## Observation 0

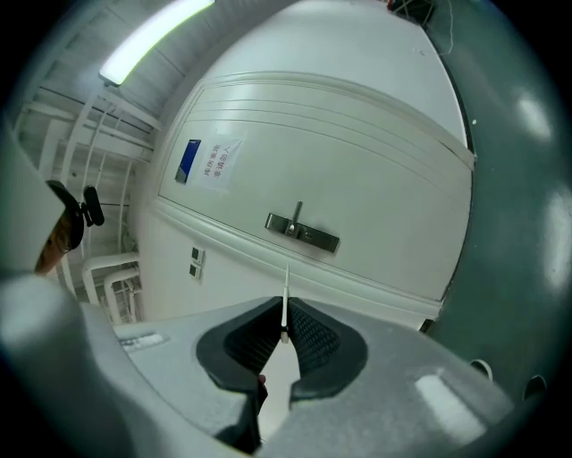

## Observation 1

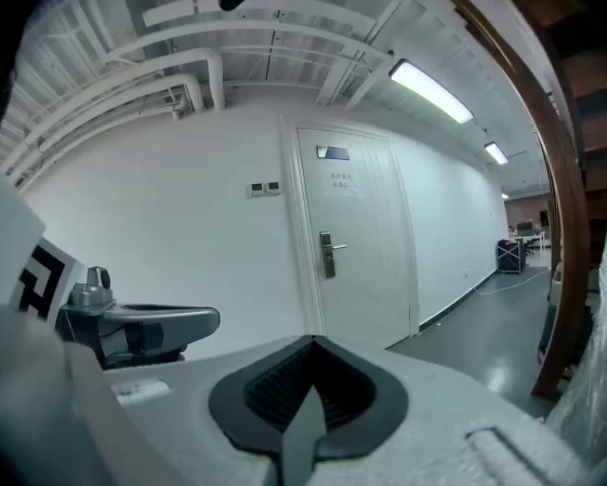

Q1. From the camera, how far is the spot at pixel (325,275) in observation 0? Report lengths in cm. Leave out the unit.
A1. 56.8

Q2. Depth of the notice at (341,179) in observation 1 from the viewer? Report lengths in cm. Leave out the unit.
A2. 119.4

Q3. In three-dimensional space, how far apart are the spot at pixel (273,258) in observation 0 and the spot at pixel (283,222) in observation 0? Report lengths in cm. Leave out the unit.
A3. 17.0

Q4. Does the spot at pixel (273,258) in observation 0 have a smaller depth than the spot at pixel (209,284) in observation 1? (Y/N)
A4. Y.

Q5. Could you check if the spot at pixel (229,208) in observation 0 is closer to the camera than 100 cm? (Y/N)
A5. Y.

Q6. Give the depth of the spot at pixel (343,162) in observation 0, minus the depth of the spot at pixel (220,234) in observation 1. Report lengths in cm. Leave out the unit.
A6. -42.0

